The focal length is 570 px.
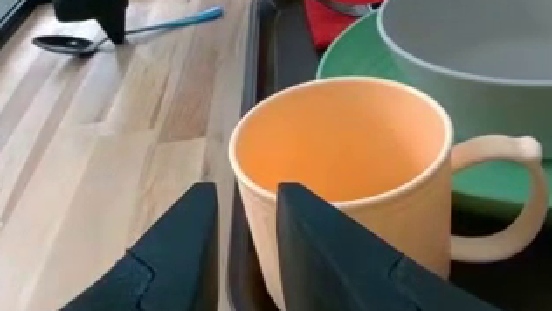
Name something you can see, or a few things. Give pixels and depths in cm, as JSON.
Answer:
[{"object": "spoon", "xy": [138, 28], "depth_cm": 58.3}]

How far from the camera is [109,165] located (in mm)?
396

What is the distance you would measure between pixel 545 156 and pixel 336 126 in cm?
11.6

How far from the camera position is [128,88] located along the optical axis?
48.6 cm

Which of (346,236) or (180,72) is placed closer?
(346,236)

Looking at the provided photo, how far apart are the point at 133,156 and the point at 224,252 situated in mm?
132

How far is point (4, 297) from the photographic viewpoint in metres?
0.308

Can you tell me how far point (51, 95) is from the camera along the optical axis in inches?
19.59

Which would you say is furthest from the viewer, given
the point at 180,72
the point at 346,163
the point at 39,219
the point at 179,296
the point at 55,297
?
the point at 180,72

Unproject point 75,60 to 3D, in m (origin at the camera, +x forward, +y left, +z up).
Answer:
(0.554, 0.205, 0.097)

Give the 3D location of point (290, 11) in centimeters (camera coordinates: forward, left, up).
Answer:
(54.8, -1.3, 14.0)

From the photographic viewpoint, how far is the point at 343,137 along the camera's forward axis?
10.30 inches

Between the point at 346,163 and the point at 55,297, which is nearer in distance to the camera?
the point at 346,163

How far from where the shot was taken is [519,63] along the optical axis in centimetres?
38.8

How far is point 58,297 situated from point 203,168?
12.3 cm

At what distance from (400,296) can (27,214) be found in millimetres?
349

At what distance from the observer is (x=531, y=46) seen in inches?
15.39

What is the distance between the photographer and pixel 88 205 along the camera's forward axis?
363 millimetres
